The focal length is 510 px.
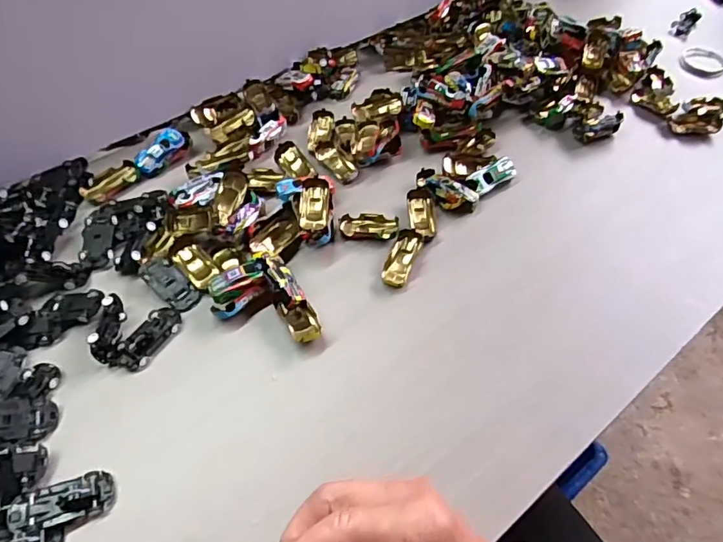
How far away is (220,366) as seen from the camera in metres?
0.46

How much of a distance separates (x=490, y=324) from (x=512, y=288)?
0.176 feet

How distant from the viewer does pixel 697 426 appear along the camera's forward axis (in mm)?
1093

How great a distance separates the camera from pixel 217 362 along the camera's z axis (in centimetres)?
46.8

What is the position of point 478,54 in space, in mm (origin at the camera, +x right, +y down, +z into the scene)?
(155, -286, 657)

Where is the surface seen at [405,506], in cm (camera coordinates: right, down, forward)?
(2.1, 10.7, 23.0)

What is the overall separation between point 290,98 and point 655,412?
104.9 centimetres

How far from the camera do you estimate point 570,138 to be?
2.044 ft

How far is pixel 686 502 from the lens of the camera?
3.353 feet

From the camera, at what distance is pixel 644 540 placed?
38.70 inches

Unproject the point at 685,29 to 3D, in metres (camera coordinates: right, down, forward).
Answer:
(0.494, -0.368, 0.732)

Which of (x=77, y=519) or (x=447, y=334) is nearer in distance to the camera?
(x=77, y=519)

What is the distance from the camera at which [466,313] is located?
504mm

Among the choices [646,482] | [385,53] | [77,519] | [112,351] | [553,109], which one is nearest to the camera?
[77,519]

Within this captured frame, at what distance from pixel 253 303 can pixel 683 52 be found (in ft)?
2.32

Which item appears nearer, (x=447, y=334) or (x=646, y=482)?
(x=447, y=334)

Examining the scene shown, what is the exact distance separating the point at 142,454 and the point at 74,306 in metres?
0.16

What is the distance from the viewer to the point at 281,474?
1.294 feet

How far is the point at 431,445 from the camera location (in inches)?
16.45

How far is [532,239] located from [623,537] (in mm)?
804

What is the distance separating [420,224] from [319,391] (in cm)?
21.0

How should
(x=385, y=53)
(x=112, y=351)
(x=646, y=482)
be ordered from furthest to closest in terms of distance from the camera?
(x=646, y=482), (x=385, y=53), (x=112, y=351)

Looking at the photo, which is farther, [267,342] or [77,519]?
[267,342]
